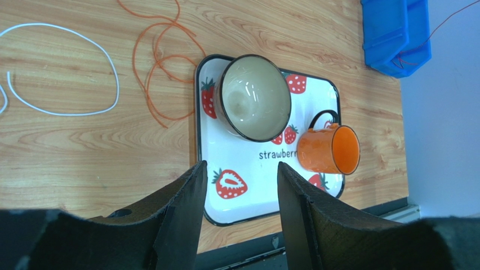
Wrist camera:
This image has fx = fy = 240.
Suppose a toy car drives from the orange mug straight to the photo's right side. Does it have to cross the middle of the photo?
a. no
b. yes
a
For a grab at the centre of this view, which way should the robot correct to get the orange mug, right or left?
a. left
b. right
b
